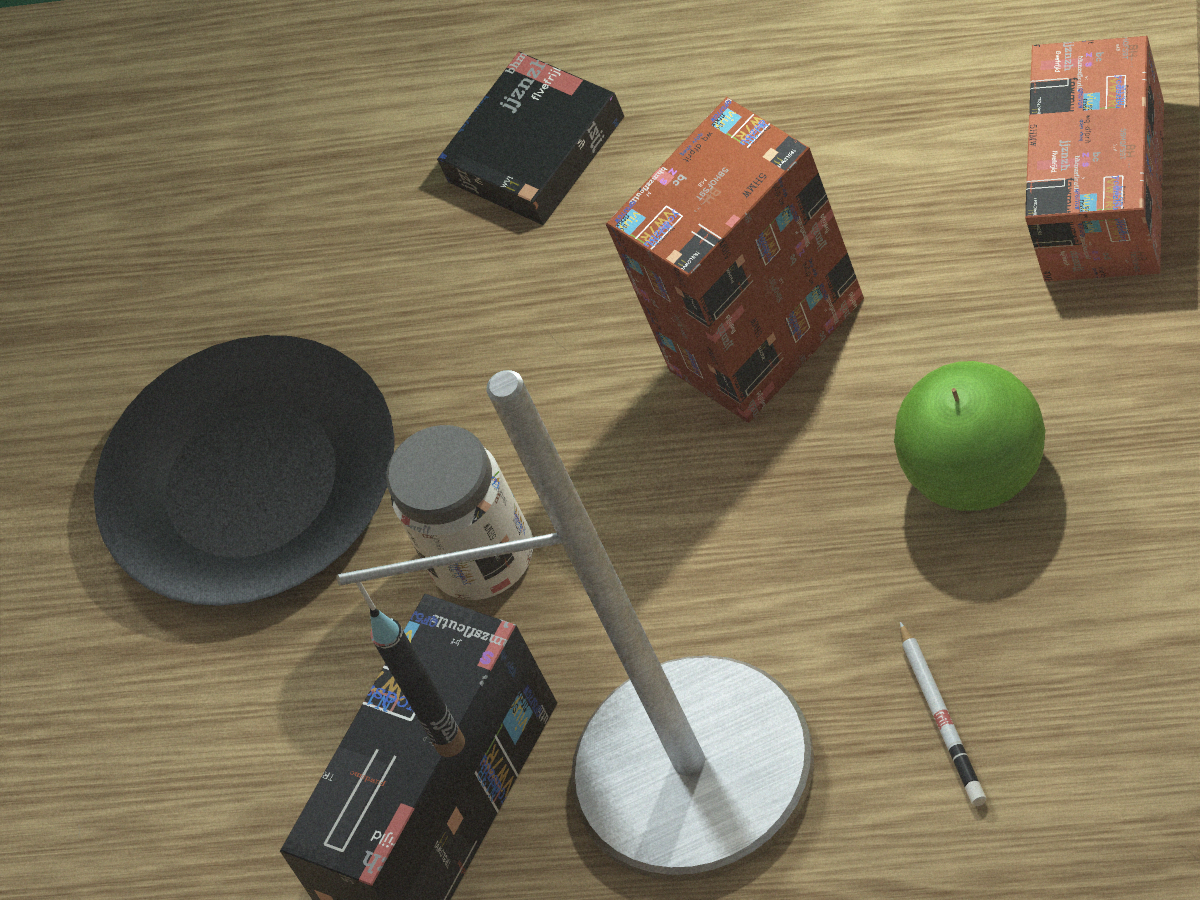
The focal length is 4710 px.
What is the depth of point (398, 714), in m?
2.565
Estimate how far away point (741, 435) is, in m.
2.716
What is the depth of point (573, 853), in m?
2.600
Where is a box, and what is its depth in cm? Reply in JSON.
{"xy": [1095, 159], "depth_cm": 267.3}
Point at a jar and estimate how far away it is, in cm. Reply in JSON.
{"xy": [457, 509], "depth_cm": 262.0}
